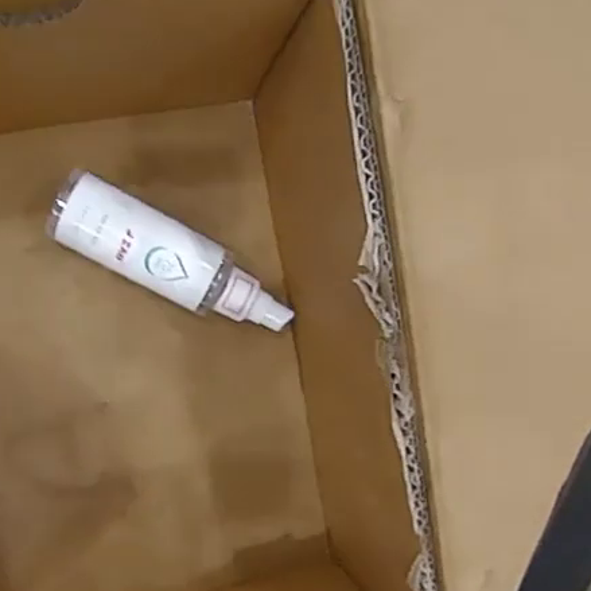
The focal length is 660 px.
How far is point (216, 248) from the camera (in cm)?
34.9
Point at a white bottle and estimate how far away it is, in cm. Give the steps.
Position in the image: (101, 222)
Edges: (56, 199), (289, 318)
Size in the image = √((289 - 56)² + (318 - 199)²) = 262 px
Real size ≈ 13.7 cm
Depth = focal length · real size / size in the image = 660 · 13.7 / 262 = 34.5 cm
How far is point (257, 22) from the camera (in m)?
0.275
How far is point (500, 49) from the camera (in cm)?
22.7
